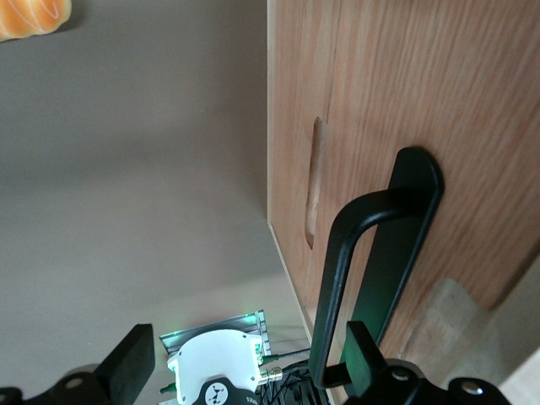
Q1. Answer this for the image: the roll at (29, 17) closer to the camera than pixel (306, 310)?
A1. Yes.

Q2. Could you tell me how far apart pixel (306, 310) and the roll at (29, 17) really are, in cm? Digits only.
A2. 35.4

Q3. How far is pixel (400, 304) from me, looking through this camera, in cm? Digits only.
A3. 16.4

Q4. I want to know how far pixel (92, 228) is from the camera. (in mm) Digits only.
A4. 418

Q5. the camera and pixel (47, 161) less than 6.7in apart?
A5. No.

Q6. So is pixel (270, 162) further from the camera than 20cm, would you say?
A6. Yes.

